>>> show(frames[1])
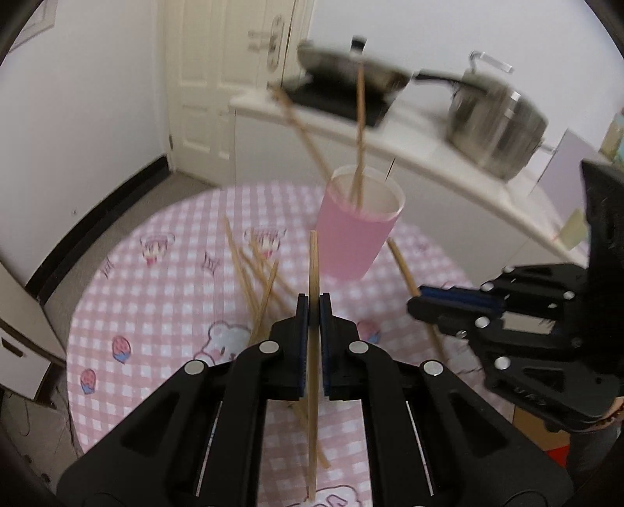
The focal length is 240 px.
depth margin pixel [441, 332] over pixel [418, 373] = 5.0 centimeters.
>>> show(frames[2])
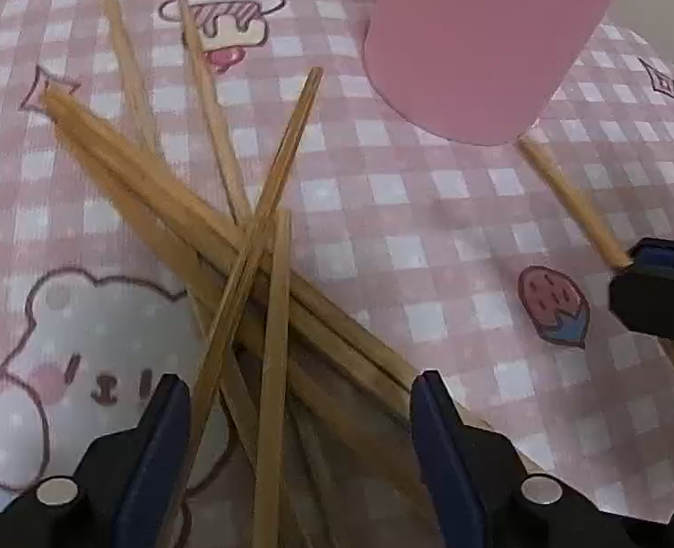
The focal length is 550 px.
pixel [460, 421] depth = 9.8 centimeters.
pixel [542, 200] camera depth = 19.9 centimeters.
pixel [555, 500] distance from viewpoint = 7.6 centimeters.
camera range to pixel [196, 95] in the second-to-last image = 102.6 centimeters.
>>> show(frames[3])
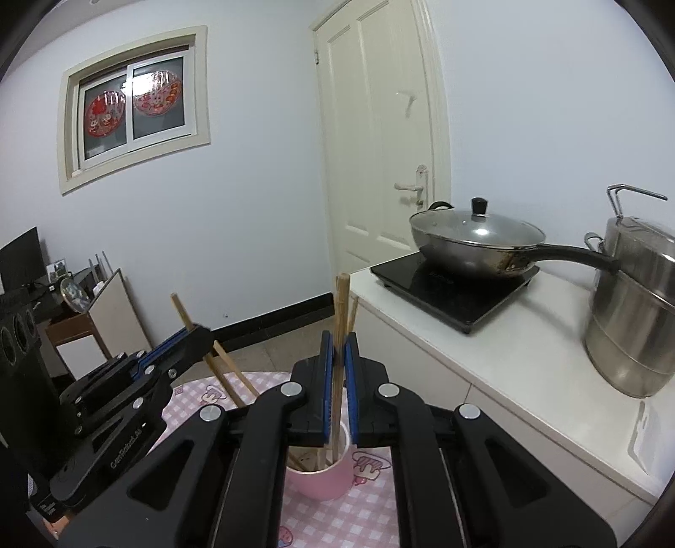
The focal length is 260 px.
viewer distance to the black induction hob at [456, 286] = 47.5 centimeters.
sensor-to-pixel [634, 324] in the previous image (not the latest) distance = 11.8 centimeters.
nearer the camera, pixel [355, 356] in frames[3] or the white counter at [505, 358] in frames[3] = Pixel [355, 356] in frames[3].
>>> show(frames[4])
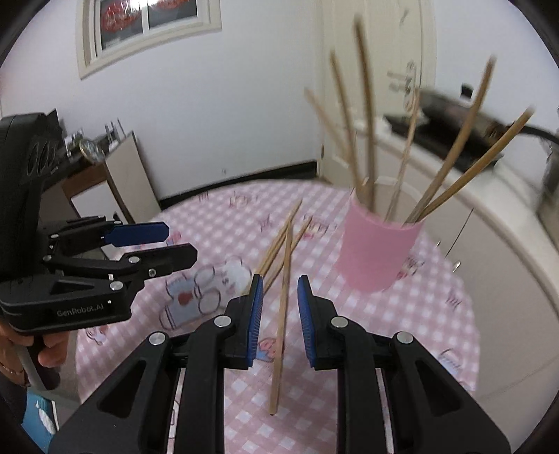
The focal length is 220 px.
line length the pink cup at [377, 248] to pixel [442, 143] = 37.3 centimeters.
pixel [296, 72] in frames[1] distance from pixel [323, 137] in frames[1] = 57.7 centimeters.
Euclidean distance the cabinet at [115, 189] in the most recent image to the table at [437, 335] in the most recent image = 118.7 centimeters.
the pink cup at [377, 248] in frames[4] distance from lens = 18.6 centimeters.
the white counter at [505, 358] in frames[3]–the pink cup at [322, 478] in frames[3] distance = 31.9 centimeters.
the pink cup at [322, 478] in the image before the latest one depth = 19.4 centimeters.
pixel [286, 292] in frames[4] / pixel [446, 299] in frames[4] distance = 21.3 centimeters.
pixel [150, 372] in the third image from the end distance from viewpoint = 14.6 centimeters.
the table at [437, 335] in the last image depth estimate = 17.6 centimeters.
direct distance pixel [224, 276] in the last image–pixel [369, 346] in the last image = 22.8 centimeters.
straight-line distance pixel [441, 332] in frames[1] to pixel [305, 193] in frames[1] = 31.2 centimeters.
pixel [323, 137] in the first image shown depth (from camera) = 46.0 centimeters.
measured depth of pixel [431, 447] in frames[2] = 10.0 centimeters.
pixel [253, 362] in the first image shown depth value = 7.0 centimeters.
